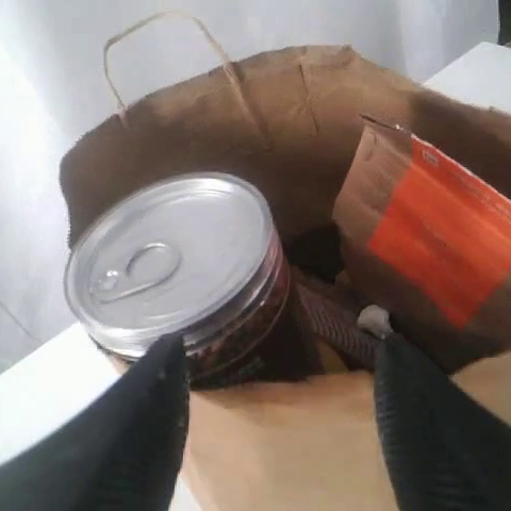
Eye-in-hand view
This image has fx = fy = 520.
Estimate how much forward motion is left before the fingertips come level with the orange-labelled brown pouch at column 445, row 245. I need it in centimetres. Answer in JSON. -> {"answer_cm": 13.7}
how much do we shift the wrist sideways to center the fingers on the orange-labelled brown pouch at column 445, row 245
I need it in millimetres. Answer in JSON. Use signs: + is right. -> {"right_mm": 81}
